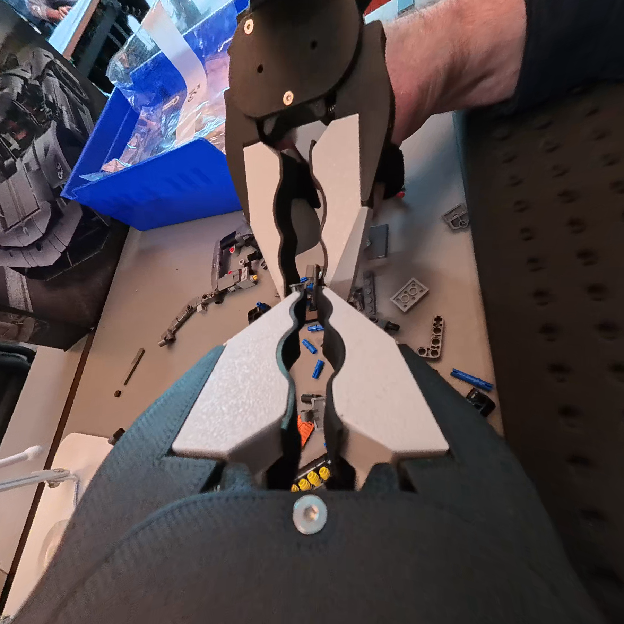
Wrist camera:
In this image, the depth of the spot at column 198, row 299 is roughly 0.33 m.
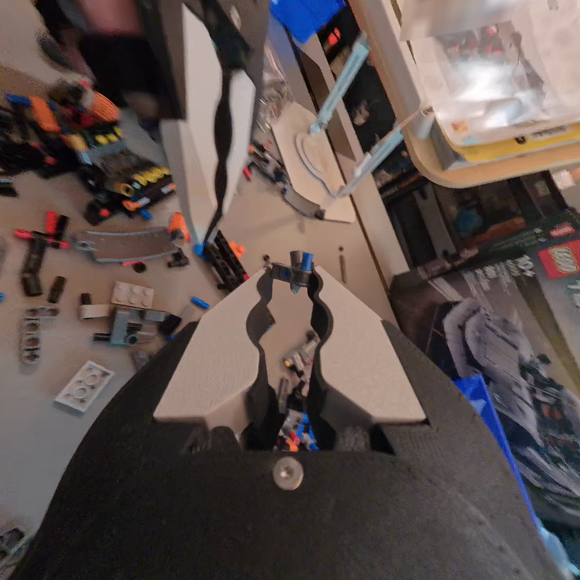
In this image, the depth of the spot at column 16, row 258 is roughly 0.15 m.
